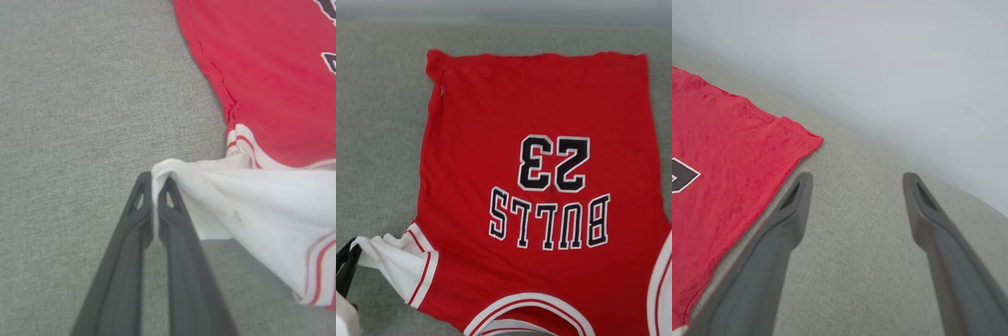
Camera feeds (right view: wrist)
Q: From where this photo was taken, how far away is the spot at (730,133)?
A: Roughly 0.336 m.
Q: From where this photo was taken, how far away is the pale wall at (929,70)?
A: Roughly 0.424 m.
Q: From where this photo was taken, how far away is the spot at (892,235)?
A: Roughly 0.299 m.
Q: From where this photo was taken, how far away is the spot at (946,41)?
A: Roughly 0.381 m.
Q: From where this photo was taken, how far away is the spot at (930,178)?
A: Roughly 0.402 m.
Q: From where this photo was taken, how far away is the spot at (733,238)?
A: Roughly 0.249 m.
